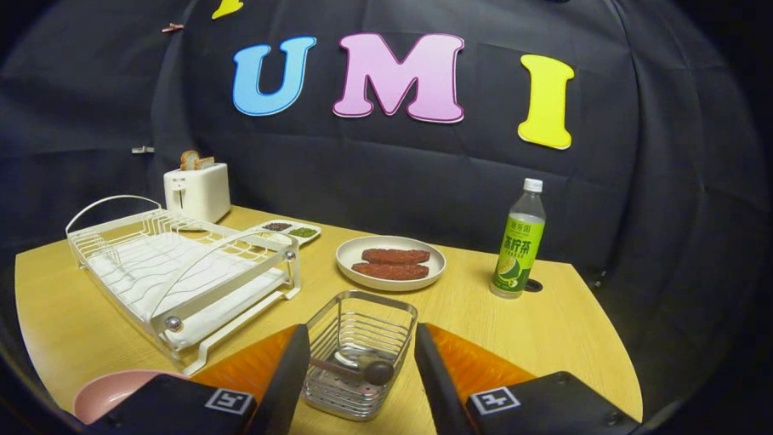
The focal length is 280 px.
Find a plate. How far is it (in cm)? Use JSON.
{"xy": [348, 254], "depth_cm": 50.5}
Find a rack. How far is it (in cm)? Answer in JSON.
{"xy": [235, 278], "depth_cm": 27.6}
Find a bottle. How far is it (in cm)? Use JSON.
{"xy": [525, 220], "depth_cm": 35.3}
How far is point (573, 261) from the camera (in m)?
0.63
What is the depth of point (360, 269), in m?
0.44
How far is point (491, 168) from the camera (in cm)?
62.1
